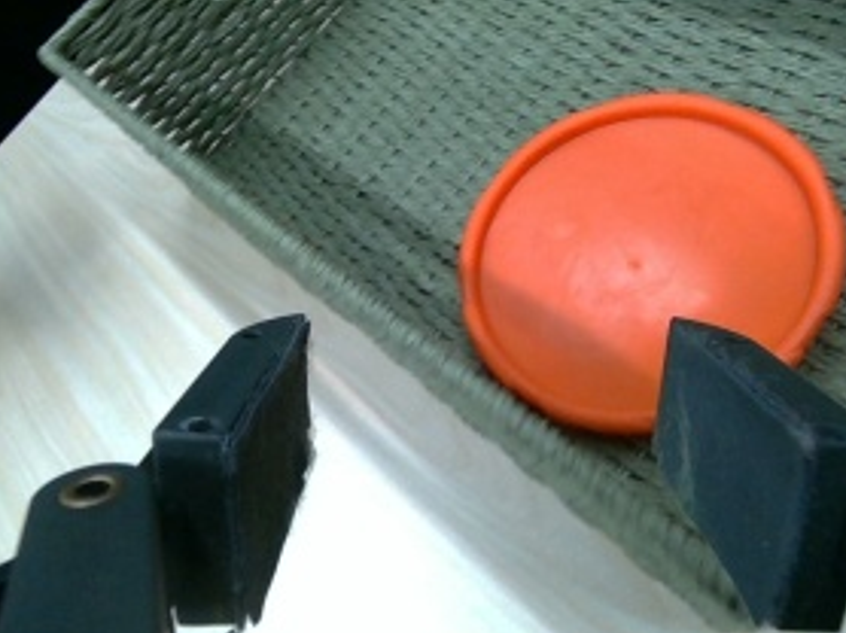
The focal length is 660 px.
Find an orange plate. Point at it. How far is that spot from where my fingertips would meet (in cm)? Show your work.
Where the fingertips would meet: pixel (471, 352), depth ≈ 11.2 cm
Orange plate: pixel (655, 214), depth ≈ 27.1 cm
Forward = object depth − fingertip depth = 27.1 − 11.2 = 15.9 cm
Right of the fingertips ≈ 8.8 cm
Down from the fingertips ≈ -4.7 cm
Total distance = √(forward² + right² + down²) = √(15.9² + 8.8² + (-4.7)²) = 18.8 cm
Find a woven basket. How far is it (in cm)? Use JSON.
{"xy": [336, 92], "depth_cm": 40.6}
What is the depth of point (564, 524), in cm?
26.0
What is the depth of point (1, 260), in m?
0.488
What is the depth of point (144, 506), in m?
0.064
